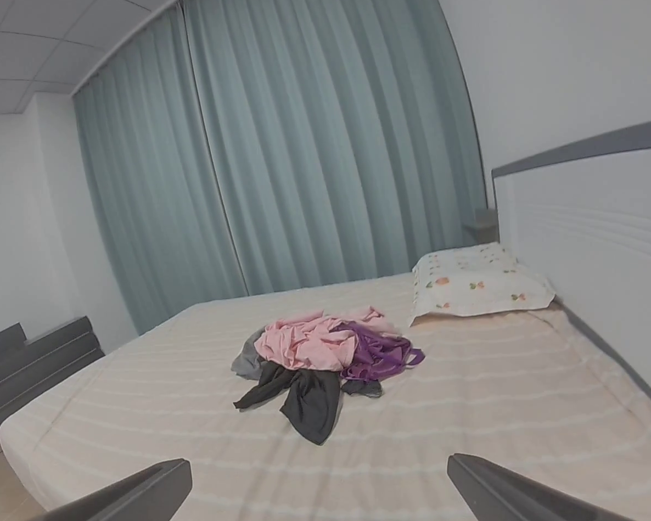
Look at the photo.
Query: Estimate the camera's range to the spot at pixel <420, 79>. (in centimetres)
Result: 154.8 centimetres, roughly.
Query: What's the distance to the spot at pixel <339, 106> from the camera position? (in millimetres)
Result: 1686 millimetres.
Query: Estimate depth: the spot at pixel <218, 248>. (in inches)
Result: It's roughly 83.4 inches from the lens.
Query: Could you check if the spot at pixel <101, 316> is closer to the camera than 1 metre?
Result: no
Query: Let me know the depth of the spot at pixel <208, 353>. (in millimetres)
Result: 952 millimetres.
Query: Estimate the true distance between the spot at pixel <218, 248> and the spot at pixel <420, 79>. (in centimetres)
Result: It's about 177.1 centimetres.
